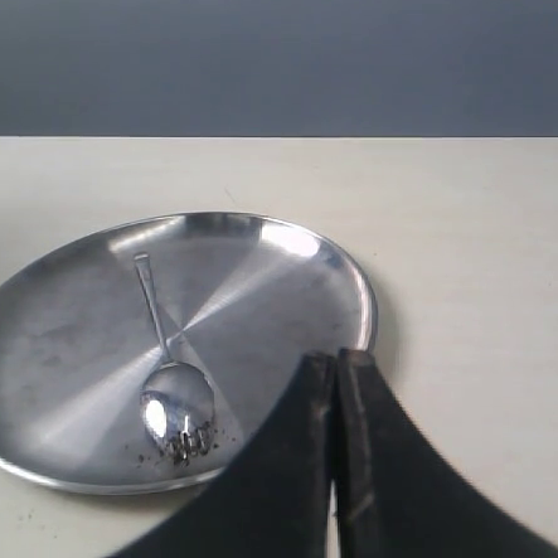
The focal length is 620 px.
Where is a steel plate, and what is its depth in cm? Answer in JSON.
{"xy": [57, 353], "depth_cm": 39.5}
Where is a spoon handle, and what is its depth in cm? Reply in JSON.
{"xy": [141, 261], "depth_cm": 47.6}
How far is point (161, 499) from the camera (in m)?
0.31
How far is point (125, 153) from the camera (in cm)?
65.6
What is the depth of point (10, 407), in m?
0.36
